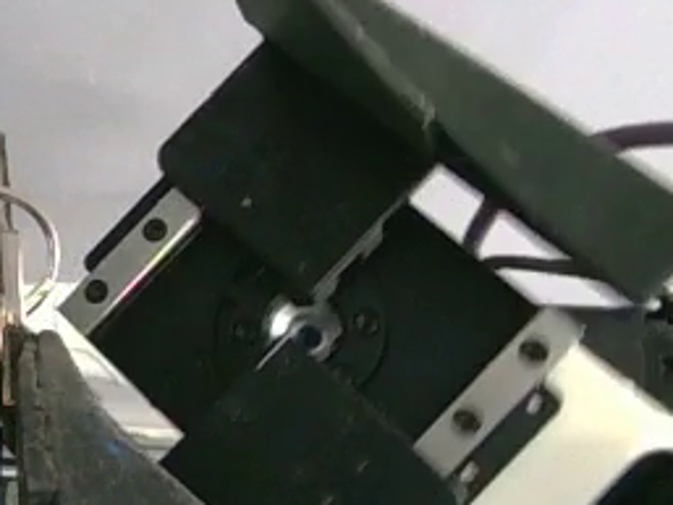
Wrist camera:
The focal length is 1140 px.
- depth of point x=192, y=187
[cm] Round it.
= 26
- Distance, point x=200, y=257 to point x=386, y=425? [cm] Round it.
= 6
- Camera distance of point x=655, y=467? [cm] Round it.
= 25
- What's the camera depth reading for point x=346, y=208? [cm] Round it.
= 25
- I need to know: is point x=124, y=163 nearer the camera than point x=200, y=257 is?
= no
